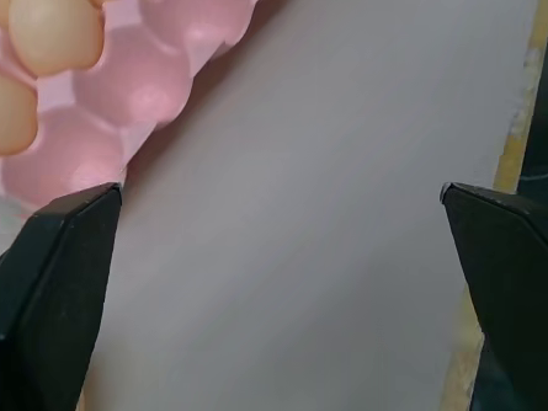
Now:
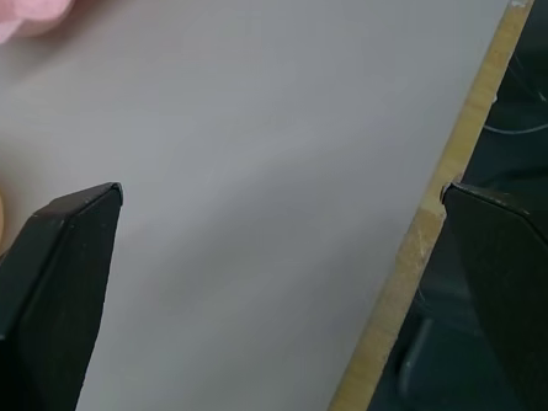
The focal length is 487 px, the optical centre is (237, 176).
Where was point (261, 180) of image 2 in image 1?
[308, 330]
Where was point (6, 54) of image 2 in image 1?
hidden
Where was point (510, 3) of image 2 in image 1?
[510, 130]
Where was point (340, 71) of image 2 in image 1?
[365, 216]
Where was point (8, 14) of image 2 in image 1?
hidden
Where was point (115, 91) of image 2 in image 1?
[167, 258]
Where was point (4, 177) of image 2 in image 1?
hidden
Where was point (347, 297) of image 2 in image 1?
out of view
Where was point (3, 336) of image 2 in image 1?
on the gripper
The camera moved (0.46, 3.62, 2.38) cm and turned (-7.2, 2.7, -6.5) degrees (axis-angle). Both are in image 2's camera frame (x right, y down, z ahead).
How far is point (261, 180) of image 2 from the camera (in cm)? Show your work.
Match in image 1: (308, 330)
Lens distortion: small
With the camera's turn undone = (308, 330) rotated by (7.2, -2.7, 6.5) degrees = (269, 270)
Disparity in y = 270 - 180 = 90 px
Pixels from centre = 270 - 176 = 94 px
Depth = (focal length * move down - pixels from centre * move ahead) / disparity = (487 * 3.62 - 94 * 2.38) / 90 = (1762.94 - 223.72) / 90 = 1539.22 / 90 = 17.1 cm
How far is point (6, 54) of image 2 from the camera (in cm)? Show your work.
Match in image 1: hidden, so can't triangulate
Estimated depth ≈ 18.4 cm
